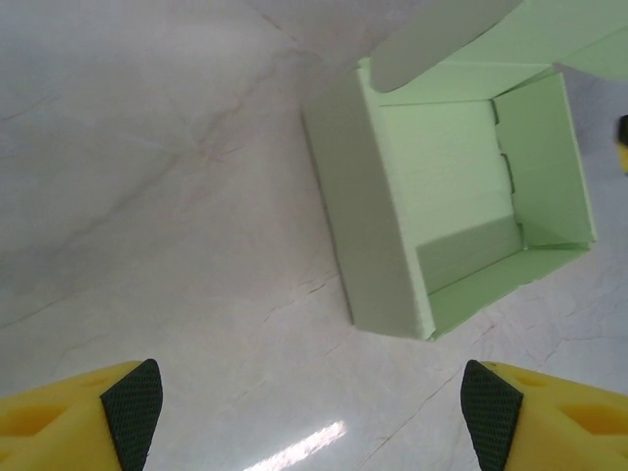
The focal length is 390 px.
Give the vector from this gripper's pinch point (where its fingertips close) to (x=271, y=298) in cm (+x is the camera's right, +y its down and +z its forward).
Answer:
(-1.5, -1.1, 6.0)

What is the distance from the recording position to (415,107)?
20.6 cm

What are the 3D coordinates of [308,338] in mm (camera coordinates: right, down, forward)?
(0, 42, 160)

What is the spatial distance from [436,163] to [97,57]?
0.540 ft

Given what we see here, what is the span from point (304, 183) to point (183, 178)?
0.168 ft

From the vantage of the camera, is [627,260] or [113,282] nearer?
[113,282]

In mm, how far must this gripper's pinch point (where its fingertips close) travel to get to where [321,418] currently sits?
78

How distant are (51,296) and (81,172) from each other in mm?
39

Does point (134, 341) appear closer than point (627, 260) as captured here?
Yes

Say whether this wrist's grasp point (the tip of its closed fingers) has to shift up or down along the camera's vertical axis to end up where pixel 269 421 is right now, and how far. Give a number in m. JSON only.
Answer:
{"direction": "down", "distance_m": 0.036}

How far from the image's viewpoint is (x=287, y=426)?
5.96 inches

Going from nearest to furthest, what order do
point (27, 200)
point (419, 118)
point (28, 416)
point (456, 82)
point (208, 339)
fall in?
1. point (28, 416)
2. point (27, 200)
3. point (208, 339)
4. point (456, 82)
5. point (419, 118)

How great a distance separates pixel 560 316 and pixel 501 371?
0.236 meters

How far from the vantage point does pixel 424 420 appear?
19.1 centimetres

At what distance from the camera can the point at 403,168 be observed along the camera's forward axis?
0.197 m

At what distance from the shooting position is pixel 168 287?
0.132 metres

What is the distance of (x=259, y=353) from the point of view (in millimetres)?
148

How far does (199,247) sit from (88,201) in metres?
0.038

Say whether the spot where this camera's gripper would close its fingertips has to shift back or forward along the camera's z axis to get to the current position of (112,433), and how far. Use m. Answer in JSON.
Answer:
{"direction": "back", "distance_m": 0.021}

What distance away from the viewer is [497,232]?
23.6cm

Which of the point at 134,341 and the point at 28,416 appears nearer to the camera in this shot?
the point at 28,416

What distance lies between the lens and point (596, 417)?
0.069 metres

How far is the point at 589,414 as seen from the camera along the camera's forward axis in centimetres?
6.9

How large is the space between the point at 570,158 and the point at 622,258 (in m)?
0.188

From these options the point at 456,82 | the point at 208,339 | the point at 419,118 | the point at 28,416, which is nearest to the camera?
the point at 28,416

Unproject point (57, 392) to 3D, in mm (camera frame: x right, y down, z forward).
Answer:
(-47, 29, 72)

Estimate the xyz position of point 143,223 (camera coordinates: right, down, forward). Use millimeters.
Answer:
(-56, -5, 130)
